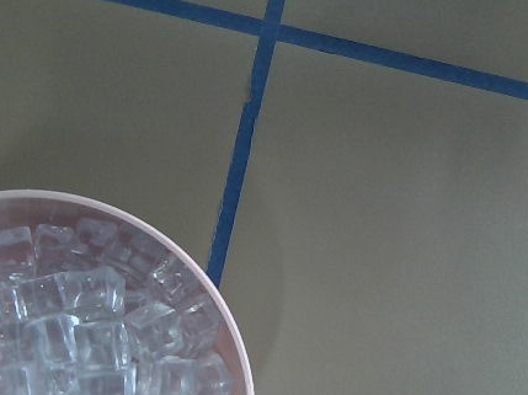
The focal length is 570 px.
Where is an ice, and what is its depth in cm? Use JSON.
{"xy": [10, 245], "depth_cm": 29.9}
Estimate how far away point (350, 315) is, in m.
0.356
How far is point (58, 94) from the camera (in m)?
0.346
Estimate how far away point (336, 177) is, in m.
0.351
